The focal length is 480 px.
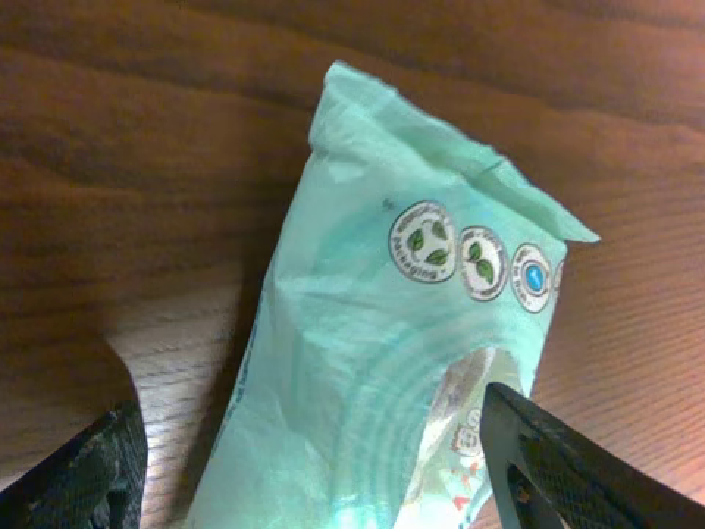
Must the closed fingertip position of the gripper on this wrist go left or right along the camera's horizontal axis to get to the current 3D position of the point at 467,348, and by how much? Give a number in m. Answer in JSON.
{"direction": "right", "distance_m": 0.030}

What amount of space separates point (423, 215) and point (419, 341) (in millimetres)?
21

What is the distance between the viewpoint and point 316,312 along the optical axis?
0.081 meters

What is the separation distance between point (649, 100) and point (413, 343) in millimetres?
139

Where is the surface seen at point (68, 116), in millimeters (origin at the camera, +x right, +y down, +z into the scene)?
(-49, -26, 78)

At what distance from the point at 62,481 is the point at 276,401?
0.035 meters

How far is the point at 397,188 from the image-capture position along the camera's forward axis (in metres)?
0.083

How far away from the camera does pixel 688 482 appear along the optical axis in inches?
9.81

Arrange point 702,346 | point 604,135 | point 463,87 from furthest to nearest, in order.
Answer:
point 702,346, point 604,135, point 463,87

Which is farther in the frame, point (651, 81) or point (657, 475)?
point (657, 475)

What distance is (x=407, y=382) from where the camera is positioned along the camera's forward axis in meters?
0.081

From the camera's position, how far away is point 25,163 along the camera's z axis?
0.075 metres

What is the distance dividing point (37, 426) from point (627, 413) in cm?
20.9

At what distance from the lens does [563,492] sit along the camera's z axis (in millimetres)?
65

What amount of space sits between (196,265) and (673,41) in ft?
0.560

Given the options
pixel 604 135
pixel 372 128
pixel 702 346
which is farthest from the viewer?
pixel 702 346

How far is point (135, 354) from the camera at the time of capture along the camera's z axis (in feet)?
0.302

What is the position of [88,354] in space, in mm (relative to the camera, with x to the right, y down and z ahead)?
(-51, 18, 87)

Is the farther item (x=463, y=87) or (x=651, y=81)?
(x=651, y=81)

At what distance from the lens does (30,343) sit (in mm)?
81

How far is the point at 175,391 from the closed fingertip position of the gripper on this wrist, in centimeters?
2.8

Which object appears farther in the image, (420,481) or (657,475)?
(657,475)

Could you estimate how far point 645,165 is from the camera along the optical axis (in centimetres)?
17.3

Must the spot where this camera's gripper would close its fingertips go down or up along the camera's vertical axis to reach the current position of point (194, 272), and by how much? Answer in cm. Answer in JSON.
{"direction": "up", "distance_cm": 3.3}

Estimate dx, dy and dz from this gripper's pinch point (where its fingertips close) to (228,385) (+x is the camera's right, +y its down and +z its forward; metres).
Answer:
(-0.017, -0.007, 0.011)

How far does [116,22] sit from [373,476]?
9.0cm

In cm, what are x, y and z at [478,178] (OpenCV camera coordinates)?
(2.4, -1.6, 9.3)
